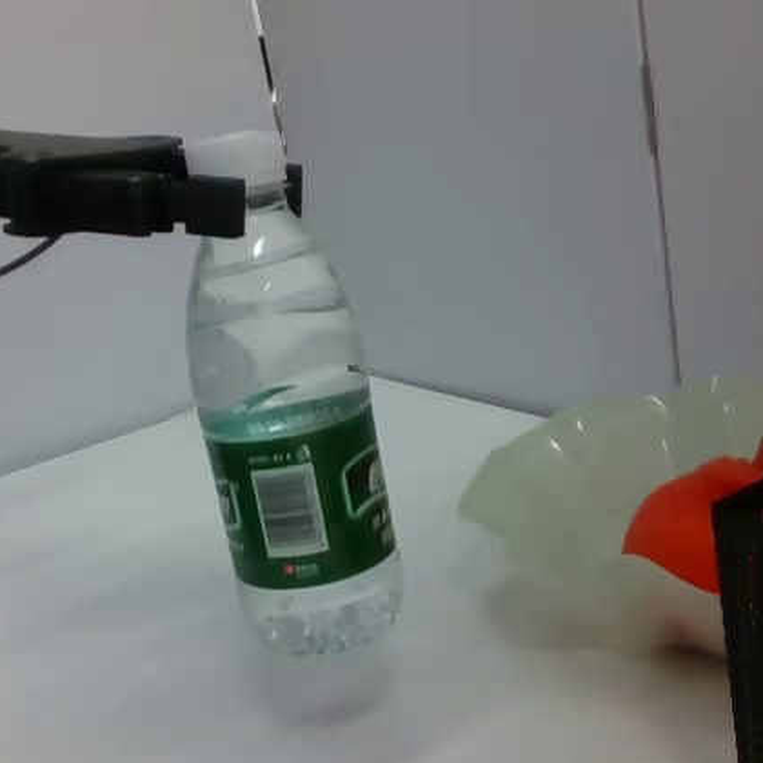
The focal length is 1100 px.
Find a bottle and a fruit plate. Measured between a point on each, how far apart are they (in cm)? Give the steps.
Bottle: at (273, 340), depth ≈ 37.5 cm
Fruit plate: at (560, 495), depth ≈ 52.1 cm
Gap in the image plane ≈ 14.5 cm
Depth gap = 52.1 - 37.5 = 14.6 cm
Distance = sqrt(gap in the image plane^2 + depth gap^2) = sqrt(14.5^2 + 14.6^2) = 20.6 cm
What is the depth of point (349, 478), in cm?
39.1
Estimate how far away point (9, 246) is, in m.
0.837
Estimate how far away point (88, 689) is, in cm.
50.2
